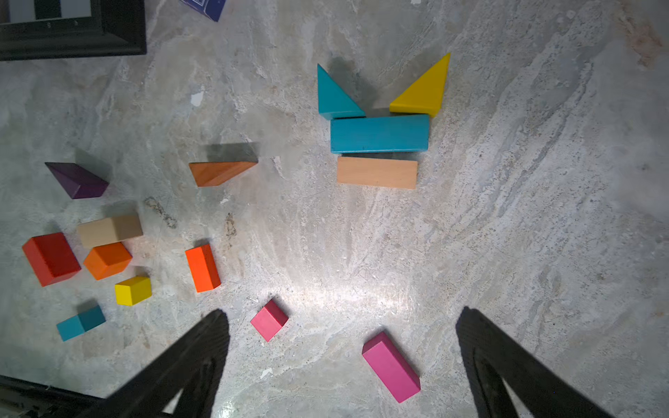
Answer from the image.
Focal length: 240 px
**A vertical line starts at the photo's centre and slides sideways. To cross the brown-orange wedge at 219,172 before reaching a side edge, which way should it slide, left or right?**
Left.

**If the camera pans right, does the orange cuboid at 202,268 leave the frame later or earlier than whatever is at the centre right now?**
Earlier.

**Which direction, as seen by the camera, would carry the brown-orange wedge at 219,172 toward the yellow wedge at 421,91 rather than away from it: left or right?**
Right.

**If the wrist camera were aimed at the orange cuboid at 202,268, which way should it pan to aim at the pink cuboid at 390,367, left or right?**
Right.

